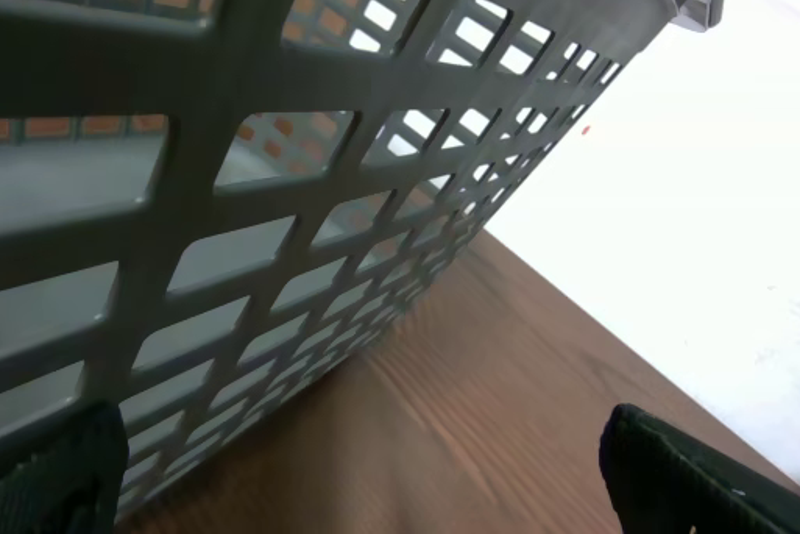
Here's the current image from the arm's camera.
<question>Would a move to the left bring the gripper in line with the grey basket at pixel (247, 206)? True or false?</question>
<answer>true</answer>
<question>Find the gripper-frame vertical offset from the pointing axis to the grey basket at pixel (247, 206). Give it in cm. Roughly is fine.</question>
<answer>4 up</answer>
